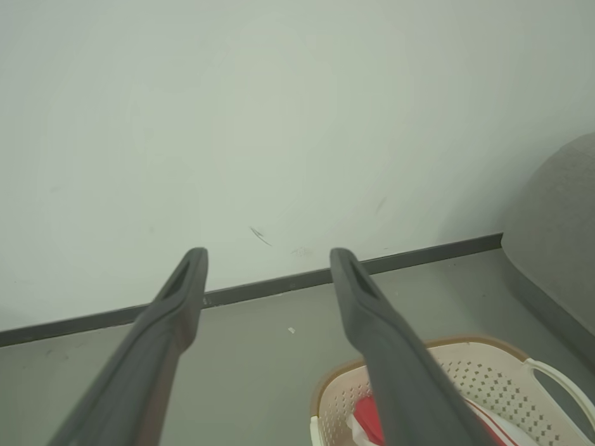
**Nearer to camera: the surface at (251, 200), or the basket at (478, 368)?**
The basket at (478, 368)

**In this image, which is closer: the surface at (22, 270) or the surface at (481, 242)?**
The surface at (22, 270)

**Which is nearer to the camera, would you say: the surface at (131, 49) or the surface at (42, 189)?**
The surface at (131, 49)

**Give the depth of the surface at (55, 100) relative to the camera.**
Approximately 0.408 m

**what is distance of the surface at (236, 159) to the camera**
Approximately 0.514 m

